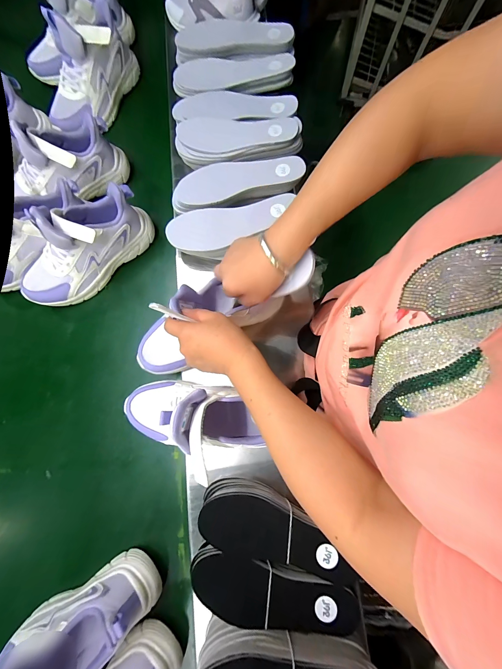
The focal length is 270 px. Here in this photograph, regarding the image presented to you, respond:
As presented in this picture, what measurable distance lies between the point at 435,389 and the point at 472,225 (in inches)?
3.89

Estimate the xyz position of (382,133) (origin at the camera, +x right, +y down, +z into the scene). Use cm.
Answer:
(11.3, -17.4, 23.0)

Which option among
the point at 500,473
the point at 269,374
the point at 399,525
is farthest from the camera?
the point at 269,374

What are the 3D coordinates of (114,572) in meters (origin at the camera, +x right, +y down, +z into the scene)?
(-0.193, 0.338, 0.378)

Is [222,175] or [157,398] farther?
[222,175]

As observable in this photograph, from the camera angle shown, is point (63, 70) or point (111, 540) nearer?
point (111, 540)

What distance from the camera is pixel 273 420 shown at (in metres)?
0.254

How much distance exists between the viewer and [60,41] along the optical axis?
0.493 m

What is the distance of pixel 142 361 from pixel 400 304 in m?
0.356

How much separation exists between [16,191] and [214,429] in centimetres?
59.4

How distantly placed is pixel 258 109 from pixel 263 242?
0.400 meters

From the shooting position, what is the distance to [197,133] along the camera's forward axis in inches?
19.39

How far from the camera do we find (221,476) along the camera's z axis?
423 millimetres

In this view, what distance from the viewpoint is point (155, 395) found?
1.282 ft

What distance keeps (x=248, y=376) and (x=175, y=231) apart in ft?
0.988

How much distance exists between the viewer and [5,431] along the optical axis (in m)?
0.465

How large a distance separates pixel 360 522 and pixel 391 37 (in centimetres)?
168.6

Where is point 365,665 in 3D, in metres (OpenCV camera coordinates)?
(0.129, 0.375, 0.302)

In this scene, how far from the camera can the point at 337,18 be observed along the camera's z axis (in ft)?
5.799

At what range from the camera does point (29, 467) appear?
44.6cm

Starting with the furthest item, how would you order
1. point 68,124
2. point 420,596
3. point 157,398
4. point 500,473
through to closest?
point 68,124 > point 157,398 > point 420,596 > point 500,473

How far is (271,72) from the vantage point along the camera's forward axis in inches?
21.79

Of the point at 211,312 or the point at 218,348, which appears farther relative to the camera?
the point at 211,312
